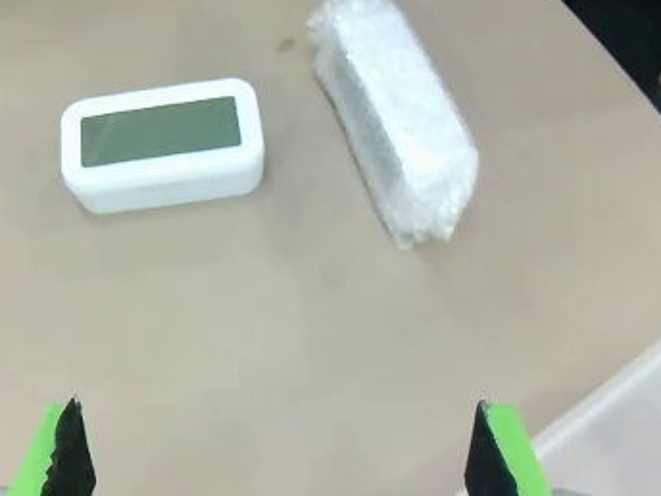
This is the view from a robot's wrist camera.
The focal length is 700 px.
Tell me how far into the scene the point at [502, 335] sits, measured from the camera.
1) 0.266 m
2) 0.404 m
2
farther from camera: the point at [660, 471] or the point at [45, 177]?
1) the point at [45, 177]
2) the point at [660, 471]
1
Under 0.57 m from the camera, the point at [233, 154]?
1) Yes
2) No
1
Looking at this photo, what's the depth of the point at [316, 52]?
1) 0.131 m
2) 0.475 m
3) 0.249 m
2
Estimate how far from the lens the point at [262, 304] is.
1) 0.411 m
2) 1.366 m
3) 0.613 m
4) 0.915 m
1
Depth reading at the point at [293, 218]?
1) 0.081 m
2) 0.247 m
3) 0.431 m
4) 0.141 m
3
